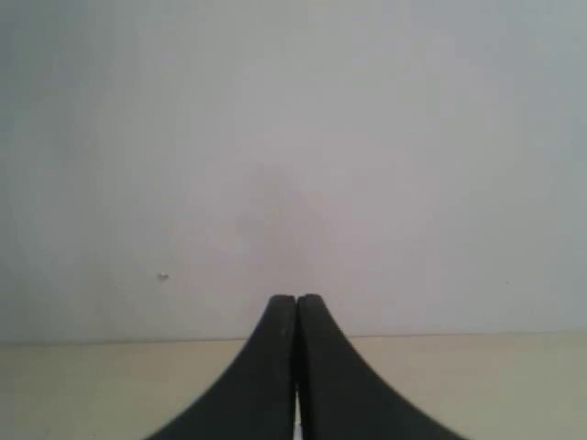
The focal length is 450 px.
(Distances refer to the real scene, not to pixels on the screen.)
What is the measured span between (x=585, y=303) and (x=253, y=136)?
0.522 m

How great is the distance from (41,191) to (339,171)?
0.533m

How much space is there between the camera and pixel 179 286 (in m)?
0.802

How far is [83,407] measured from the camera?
0.654 metres

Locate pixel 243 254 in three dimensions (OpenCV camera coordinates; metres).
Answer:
(-0.080, 0.087, 0.745)

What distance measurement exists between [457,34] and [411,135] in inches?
5.30

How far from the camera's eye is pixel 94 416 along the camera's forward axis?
0.630m

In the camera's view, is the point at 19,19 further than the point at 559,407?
Yes

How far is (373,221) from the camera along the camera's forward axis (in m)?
0.666

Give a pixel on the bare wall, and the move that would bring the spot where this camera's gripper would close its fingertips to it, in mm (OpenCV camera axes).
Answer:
(293,137), offset (1, -127, 540)

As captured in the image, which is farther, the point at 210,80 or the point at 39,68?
the point at 39,68

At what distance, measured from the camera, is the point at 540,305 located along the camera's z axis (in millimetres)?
644

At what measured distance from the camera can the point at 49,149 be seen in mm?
773

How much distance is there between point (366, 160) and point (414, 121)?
0.083m

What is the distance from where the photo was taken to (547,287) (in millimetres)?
634

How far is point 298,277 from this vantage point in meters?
0.725

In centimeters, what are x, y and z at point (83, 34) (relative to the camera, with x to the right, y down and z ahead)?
(-31.7, -25.5, 69.5)

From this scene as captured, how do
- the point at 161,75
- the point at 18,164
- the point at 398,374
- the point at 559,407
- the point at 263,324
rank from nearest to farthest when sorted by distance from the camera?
the point at 263,324 < the point at 559,407 < the point at 398,374 < the point at 161,75 < the point at 18,164
